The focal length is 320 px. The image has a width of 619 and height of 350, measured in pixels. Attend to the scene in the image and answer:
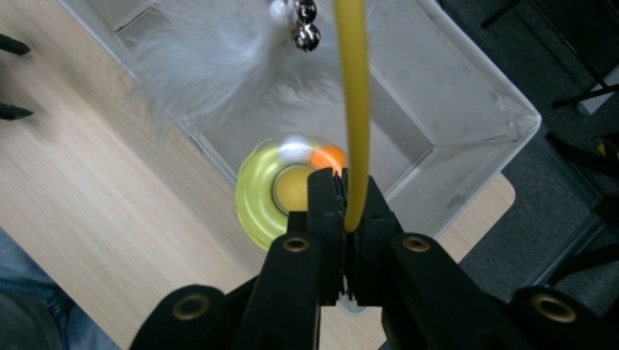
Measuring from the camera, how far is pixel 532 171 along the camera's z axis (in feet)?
3.982

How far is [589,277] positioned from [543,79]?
799 millimetres

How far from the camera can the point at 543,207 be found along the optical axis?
1.210 metres

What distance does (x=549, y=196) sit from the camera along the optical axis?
1216 millimetres

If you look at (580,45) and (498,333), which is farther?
(580,45)

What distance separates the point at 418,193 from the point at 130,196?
0.404 m

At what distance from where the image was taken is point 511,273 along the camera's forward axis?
1181 millimetres

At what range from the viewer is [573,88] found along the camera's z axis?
1.260m

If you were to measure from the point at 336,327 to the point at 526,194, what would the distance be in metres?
1.084

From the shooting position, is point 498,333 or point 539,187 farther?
point 539,187

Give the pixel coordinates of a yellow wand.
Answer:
(356, 110)

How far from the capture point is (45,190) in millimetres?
442

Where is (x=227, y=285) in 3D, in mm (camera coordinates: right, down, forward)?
(-119, 161, 461)

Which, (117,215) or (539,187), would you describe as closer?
(117,215)

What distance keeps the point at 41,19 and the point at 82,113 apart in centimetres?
14.9

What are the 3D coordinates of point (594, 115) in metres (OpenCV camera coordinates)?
(1.146, -0.235, 1.263)

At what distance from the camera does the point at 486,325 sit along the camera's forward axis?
5.0cm

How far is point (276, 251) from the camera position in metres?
0.072
